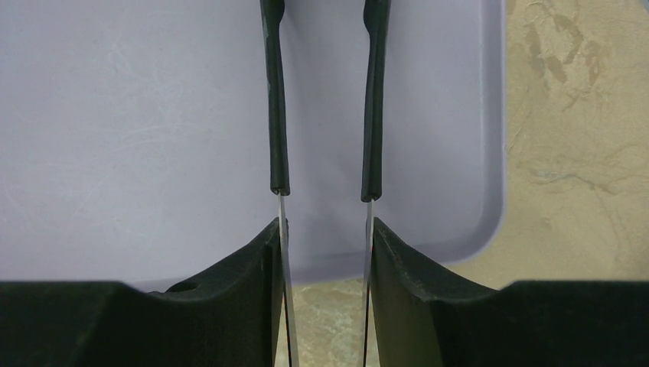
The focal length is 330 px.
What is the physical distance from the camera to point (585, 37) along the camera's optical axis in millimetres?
203

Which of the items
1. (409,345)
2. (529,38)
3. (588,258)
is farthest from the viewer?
(588,258)

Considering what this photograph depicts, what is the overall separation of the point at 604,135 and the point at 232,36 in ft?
0.775

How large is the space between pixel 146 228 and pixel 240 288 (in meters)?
0.128

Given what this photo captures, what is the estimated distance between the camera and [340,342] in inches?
7.99

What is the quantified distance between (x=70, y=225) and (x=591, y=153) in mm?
309

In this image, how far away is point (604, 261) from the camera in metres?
0.226

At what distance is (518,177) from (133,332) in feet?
0.727

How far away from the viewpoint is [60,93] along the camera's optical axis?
160 millimetres

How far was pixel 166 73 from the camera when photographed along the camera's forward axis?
6.52 inches

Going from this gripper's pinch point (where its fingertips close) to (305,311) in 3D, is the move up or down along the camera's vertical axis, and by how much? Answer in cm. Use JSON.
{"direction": "down", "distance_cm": 5.7}

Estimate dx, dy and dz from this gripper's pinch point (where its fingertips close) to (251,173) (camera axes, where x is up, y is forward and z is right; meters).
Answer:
(0.024, 0.028, -0.041)

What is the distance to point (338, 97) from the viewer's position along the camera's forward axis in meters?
0.180

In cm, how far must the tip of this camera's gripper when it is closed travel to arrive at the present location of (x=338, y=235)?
4.2

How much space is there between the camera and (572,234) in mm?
219

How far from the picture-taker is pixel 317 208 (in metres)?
0.186

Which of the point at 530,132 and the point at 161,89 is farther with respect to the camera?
the point at 530,132

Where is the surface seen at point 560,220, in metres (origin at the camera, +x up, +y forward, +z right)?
(-0.021, 0.216, 0.151)

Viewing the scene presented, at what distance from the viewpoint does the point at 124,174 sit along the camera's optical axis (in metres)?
0.169

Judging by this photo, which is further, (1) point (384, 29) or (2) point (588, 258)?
(2) point (588, 258)

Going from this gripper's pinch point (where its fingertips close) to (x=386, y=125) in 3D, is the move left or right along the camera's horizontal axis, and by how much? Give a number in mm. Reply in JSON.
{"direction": "right", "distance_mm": 32}

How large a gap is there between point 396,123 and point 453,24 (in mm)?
64

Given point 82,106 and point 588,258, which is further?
point 588,258

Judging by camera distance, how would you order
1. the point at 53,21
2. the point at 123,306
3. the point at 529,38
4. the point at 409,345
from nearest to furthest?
1. the point at 123,306
2. the point at 409,345
3. the point at 53,21
4. the point at 529,38

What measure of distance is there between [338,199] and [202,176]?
0.074 meters

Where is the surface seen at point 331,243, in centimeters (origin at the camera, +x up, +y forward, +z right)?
(-3.1, 18.9, 0.0)

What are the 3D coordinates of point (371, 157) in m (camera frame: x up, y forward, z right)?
(0.013, 0.131, 0.016)
